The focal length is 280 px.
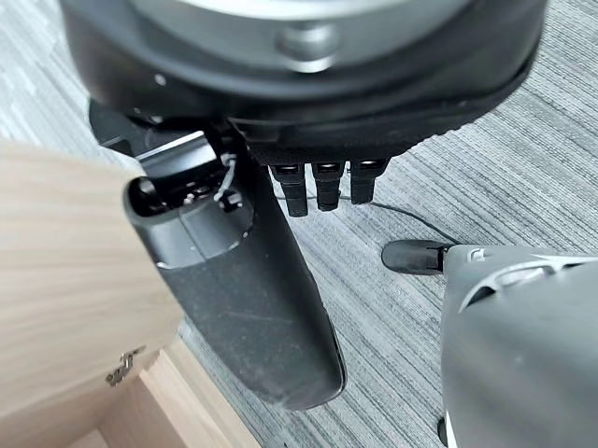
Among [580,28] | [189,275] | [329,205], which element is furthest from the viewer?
[580,28]

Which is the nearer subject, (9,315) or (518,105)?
(9,315)

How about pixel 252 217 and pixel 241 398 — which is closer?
pixel 252 217

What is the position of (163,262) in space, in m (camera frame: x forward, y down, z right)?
(0.063, 0.007, -0.030)

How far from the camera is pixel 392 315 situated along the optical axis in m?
0.569

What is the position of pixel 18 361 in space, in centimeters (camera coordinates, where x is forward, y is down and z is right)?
(34.2, 16.2, -34.7)

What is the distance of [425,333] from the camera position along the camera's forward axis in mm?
550

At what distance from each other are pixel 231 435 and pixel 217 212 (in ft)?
2.334

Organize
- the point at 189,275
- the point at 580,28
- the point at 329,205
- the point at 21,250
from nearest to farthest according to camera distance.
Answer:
the point at 189,275 → the point at 329,205 → the point at 21,250 → the point at 580,28

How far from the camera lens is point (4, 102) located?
110.9 centimetres

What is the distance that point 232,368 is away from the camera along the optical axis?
8.1 centimetres

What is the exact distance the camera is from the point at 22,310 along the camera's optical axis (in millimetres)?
315

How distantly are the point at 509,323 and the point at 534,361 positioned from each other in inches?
1.27

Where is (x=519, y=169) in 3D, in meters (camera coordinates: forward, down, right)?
(0.509, -0.115, 0.405)

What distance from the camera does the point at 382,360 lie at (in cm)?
57.1

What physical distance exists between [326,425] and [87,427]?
48.4 cm

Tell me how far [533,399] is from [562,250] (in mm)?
488

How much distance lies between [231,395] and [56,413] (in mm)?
326

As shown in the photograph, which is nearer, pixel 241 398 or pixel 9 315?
pixel 9 315

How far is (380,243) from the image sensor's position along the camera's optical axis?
585 mm

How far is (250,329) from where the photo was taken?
7.4cm

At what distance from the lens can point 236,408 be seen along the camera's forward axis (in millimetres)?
650

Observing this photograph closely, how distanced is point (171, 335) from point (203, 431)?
219 millimetres
